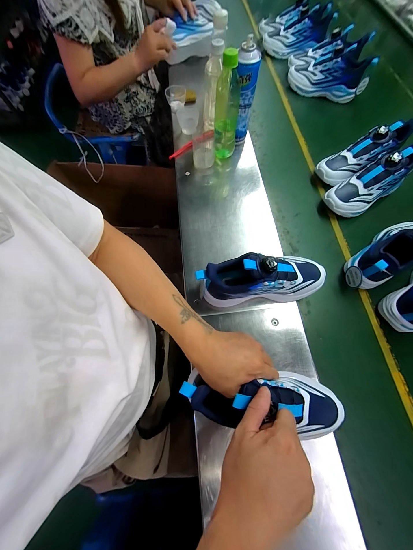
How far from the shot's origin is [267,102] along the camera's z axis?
0.738 meters

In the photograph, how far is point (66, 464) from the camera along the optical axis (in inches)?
7.95

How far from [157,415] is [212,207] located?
1.554 feet

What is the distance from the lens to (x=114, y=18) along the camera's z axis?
60.6 centimetres

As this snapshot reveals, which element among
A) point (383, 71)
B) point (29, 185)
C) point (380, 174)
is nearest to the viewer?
point (29, 185)

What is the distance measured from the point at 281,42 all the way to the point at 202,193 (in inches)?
31.55

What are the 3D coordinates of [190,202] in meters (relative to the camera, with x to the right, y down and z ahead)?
(-0.043, -0.192, 0.526)

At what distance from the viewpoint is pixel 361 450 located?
0.359 m

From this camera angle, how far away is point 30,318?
0.178 metres

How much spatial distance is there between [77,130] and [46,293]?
98.3 cm

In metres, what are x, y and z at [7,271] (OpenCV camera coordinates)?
(-0.163, -0.003, 0.162)

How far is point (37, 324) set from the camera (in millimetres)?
184

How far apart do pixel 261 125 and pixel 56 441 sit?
2.904 ft

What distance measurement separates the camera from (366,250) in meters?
0.446

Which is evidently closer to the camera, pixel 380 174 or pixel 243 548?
pixel 243 548

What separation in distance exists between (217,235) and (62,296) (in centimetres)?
34.8

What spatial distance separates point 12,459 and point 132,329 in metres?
0.169

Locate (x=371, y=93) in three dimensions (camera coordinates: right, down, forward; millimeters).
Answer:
(596, -656, 717)

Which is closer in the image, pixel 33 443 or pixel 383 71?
pixel 33 443

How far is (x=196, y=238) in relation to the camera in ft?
1.585

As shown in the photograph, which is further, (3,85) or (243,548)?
(3,85)

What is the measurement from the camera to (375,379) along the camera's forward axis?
392 mm

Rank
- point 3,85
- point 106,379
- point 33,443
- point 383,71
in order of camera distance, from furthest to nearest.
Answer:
point 3,85
point 383,71
point 106,379
point 33,443
